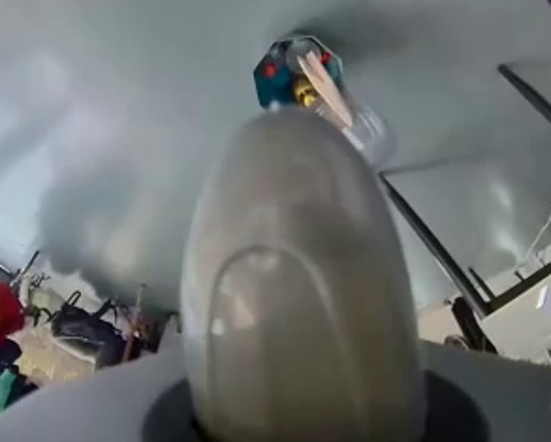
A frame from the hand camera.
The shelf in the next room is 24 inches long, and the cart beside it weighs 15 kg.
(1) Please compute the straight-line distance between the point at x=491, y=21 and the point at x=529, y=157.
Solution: 718 millimeters
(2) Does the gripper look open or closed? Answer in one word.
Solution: Closed
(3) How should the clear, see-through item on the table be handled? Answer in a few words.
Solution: Gently, without squeezing hard.
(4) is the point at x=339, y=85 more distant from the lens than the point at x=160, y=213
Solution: nope
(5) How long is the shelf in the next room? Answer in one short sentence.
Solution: The shelf in the next room is 24 inches long.
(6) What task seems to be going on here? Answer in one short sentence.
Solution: The gripper seems to be reaching towards a small container of mixed items on a grey surface, perhaps to pick from it or put something in.
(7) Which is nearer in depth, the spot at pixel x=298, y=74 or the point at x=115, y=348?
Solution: the spot at pixel x=298, y=74
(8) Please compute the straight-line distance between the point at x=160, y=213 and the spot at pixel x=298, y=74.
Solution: 892 millimeters
